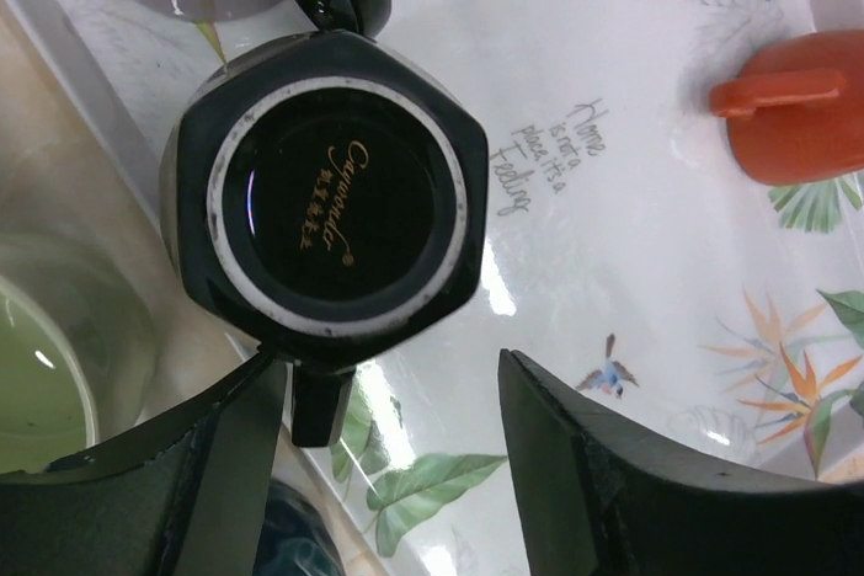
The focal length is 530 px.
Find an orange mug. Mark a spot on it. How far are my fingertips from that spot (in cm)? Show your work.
Where the fingertips would meet: at (390, 364), depth ≈ 14.9 cm
Orange mug: at (806, 105), depth ≈ 20.9 cm
Forward = object depth - fingertip depth = 20.9 - 14.9 = 6.0 cm
Right of the fingertips ≈ 16.5 cm
Down from the fingertips ≈ -9.5 cm
Straight-line distance = sqrt(forward^2 + right^2 + down^2) = sqrt(6.0^2 + 16.5^2 + (-9.5)^2) = 20.0 cm
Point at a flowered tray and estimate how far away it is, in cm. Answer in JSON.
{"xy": [687, 283], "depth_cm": 24.8}
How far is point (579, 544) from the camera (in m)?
0.09
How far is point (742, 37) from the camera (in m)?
0.23
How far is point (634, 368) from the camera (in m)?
0.25
